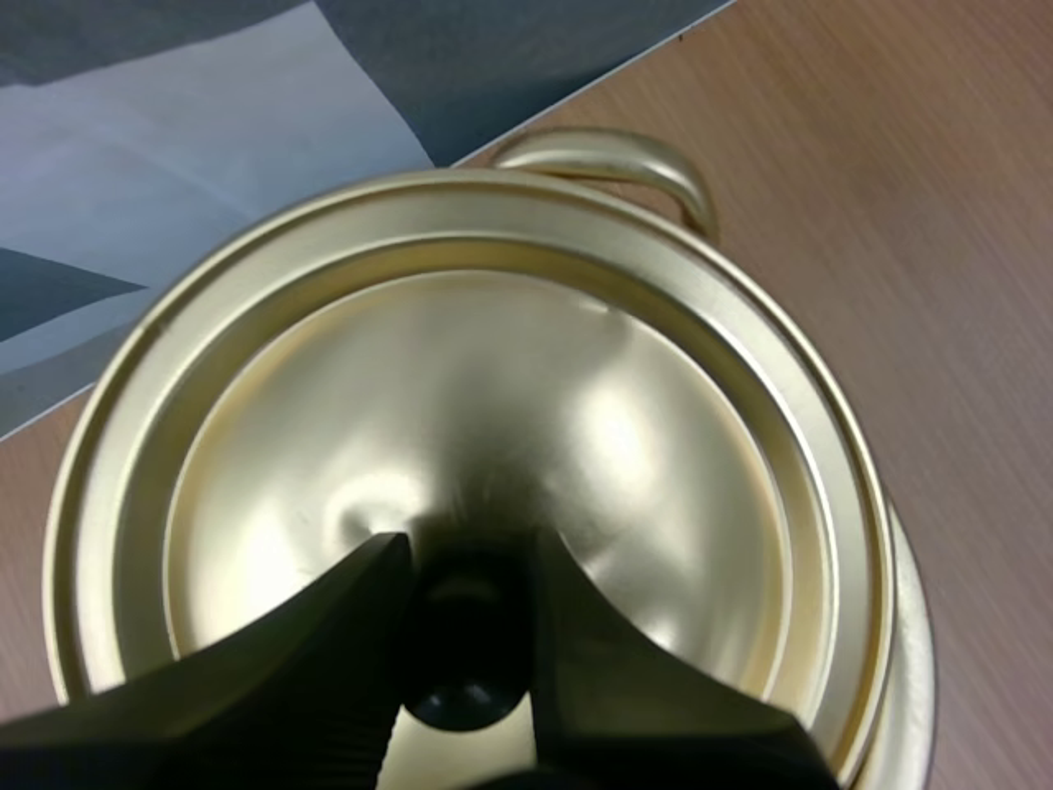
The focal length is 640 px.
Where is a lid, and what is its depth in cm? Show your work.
Location: (445, 354)
Endpoints: (87, 411), (880, 497)
Size in pixels = √((880 - 87)² + (497 - 411)²) = 798 px
True size ≈ 16.7 cm
Depth = focal length × true size / size in pixels = 640 × 16.7 / 798 = 13.4 cm
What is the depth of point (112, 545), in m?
0.14
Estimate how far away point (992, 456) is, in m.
0.20
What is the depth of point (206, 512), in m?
0.14
